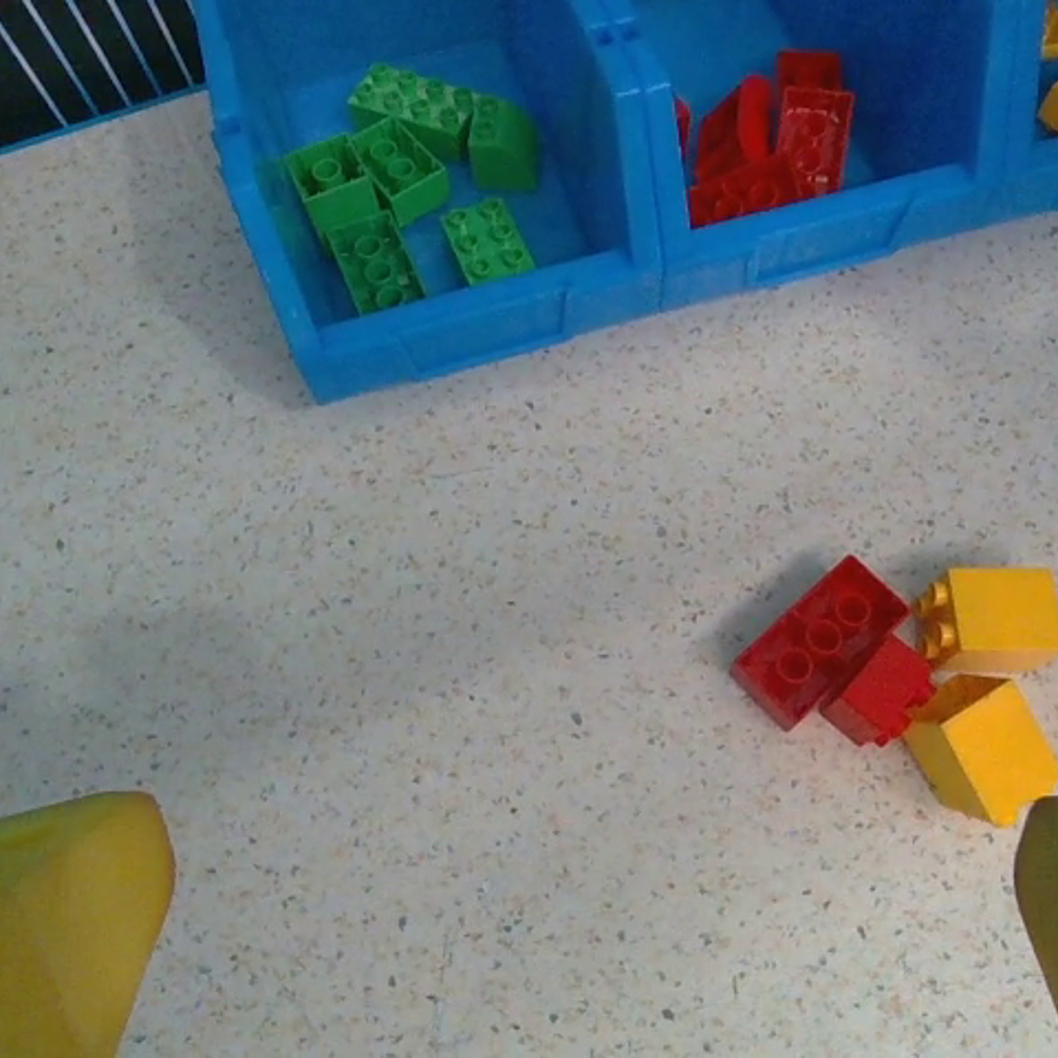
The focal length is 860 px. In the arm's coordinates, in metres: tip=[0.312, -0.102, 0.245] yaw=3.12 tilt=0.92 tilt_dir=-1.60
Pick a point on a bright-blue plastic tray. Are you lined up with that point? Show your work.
Bright-blue plastic tray: at (951, 78)
Going straight down, the gripper lands at: (589, 908)
Offset right in the picture ≈ 0.153 m
Offset up in the picture ≈ 0.318 m
Picture right, in the arm's axes = (cos(yaw), sin(yaw)) = (cos(3.12), sin(3.12)) = (-1.000, 0.022)
Picture up, in the arm's axes = (-sin(yaw), cos(yaw)) = (-0.022, -1.000)
Move = offset right * picture right + offset up * picture up = 0.153 * (-1.000, 0.022) + 0.318 * (-0.022, -1.000) = (-0.160, -0.315) m
Goal = tip + move = (0.312, -0.102) + (-0.160, -0.315) = (0.152, -0.417) m
Length of the move = sqrt((-0.160)^2 + (-0.315)^2) = 0.353 m
Lined up (within 0.02 m)? 0.353 >= 0.02, so no
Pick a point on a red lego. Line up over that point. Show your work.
Red lego: at (823, 640)
Going straight down, the gripper lands at: (589, 908)
Offset right in the picture ≈ 0.088 m
Offset up in the picture ≈ 0.093 m
Picture right, in the arm's axes = (cos(yaw), sin(yaw)) = (cos(3.12), sin(3.12)) = (-1.000, 0.022)
Picture up, in the arm's axes = (-sin(yaw), cos(yaw)) = (-0.022, -1.000)
Move = offset right * picture right + offset up * picture up = 0.088 * (-1.000, 0.022) + 0.093 * (-0.022, -1.000) = (-0.090, -0.091) m
Goal = tip + move = (0.312, -0.102) + (-0.090, -0.091) = (0.222, -0.193) m
Length of the move = sqrt((-0.090)^2 + (-0.091)^2) = 0.128 m
Already lined up (within 0.02 m)? 0.128 >= 0.02, so no
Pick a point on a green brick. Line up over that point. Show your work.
Green brick: at (483, 236)
Going straight down, the gripper lands at: (589, 908)
Offset right in the picture ≈ -0.048 m
Offset up in the picture ≈ 0.282 m
Picture right, in the arm's axes = (cos(yaw), sin(yaw)) = (cos(3.12), sin(3.12)) = (-1.000, 0.022)
Picture up, in the arm's axes = (-sin(yaw), cos(yaw)) = (-0.022, -1.000)
Move = offset right * picture right + offset up * picture up = -0.048 * (-1.000, 0.022) + 0.282 * (-0.022, -1.000) = (0.042, -0.283) m
Goal = tip + move = (0.312, -0.102) + (0.042, -0.283) = (0.354, -0.385) m
Length of the move = sqrt(0.042^2 + (-0.283)^2) = 0.286 m
Already lined up (within 0.02 m)? 0.286 >= 0.02, so no
